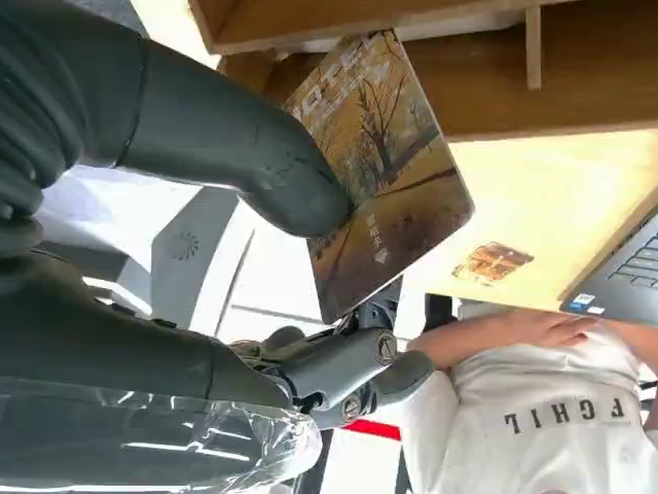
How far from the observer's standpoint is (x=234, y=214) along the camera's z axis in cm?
140.7

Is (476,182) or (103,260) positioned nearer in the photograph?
(476,182)

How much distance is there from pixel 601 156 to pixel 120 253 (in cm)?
338.9

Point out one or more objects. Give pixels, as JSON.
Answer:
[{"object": "card", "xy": [381, 170]}]

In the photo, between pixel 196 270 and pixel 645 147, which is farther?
pixel 196 270

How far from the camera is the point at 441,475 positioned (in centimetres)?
68.3

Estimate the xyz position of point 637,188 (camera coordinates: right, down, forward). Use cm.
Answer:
(23.4, -4.4, 32.3)

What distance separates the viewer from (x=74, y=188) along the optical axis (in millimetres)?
2408

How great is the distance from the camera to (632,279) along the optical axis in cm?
42.6

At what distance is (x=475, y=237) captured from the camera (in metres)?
0.446

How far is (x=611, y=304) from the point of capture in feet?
1.598

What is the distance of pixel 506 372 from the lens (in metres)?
0.732

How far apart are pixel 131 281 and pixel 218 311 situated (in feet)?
7.022

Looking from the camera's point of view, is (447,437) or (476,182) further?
(447,437)

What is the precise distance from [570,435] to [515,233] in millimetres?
414

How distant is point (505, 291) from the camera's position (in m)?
0.548

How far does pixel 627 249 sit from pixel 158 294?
46.31 inches

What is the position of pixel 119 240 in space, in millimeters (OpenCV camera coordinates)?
(-1369, -43, 2983)
